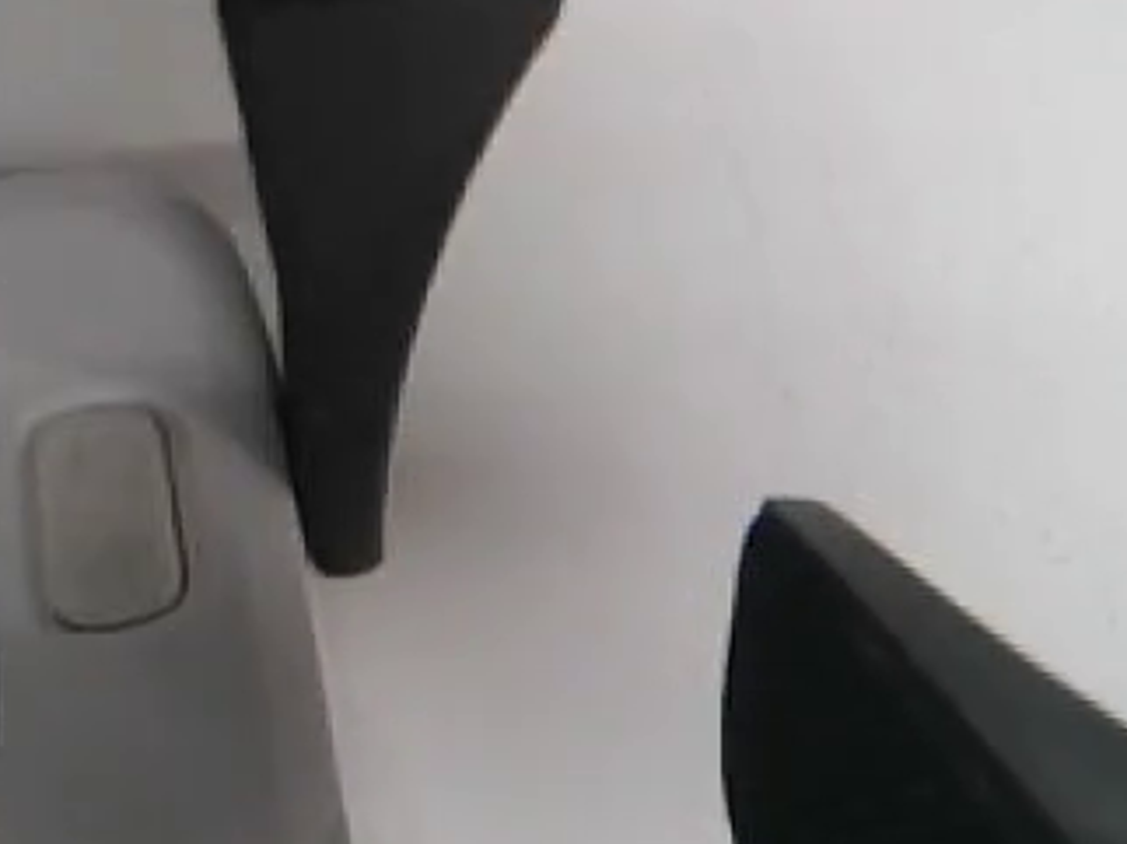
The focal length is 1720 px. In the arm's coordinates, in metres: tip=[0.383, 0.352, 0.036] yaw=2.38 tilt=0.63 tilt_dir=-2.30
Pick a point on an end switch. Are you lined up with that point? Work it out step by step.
End switch: pixel (106, 520)
Where the gripper would land, going straight down: (356, 712)
Error right in the picture: about -0.022 m
Error up in the picture: about 0.016 m
Picture right, in the arm's axes = (cos(yaw), sin(yaw)) = (cos(2.38), sin(2.38)) = (-0.724, 0.690)
Picture up, in the arm's axes = (-sin(yaw), cos(yaw)) = (-0.690, -0.724)
Move = error right * picture right + error up * picture up = -0.022 * (-0.724, 0.690) + 0.016 * (-0.690, -0.724) = (0.005, -0.027) m
Goal = tip + move = (0.383, 0.352) + (0.005, -0.027) = (0.388, 0.325) m
Distance to move = sqrt(0.005^2 + (-0.027)^2) = 0.027 m
Lined up (within 0.02 m)? 0.027 >= 0.02, so no
